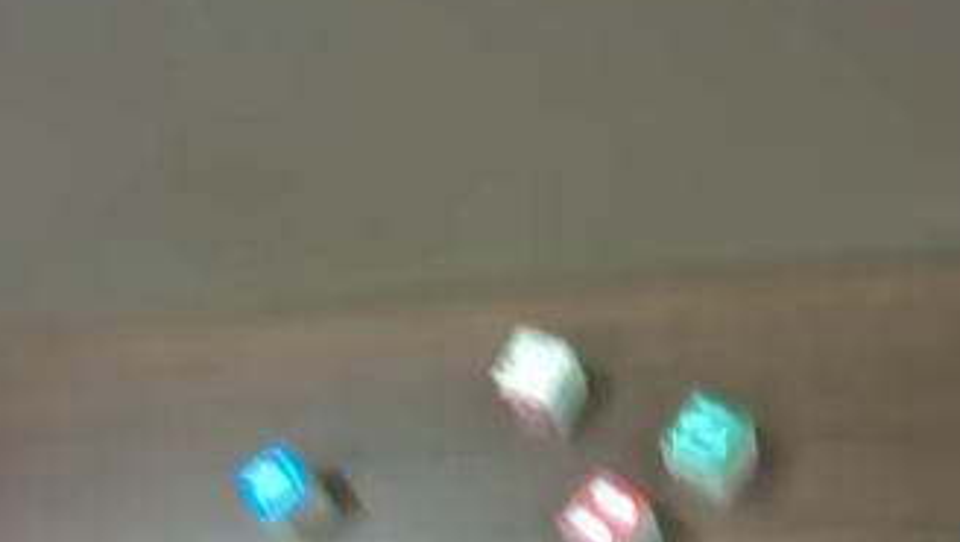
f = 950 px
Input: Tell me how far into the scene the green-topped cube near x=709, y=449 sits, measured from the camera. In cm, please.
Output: Roughly 40.8 cm from the viewpoint.
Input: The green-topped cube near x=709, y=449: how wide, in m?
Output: About 0.041 m, judging by the image.
